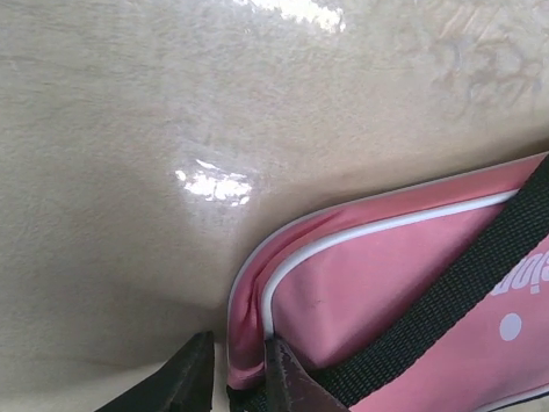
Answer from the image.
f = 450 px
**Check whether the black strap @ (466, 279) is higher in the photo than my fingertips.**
Yes.

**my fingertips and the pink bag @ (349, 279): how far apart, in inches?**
1.7 inches.

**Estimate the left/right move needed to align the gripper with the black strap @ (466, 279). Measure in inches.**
Roughly 2.9 inches to the right for the black strap @ (466, 279).

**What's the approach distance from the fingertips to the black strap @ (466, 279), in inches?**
Looks like 0.5 inches.

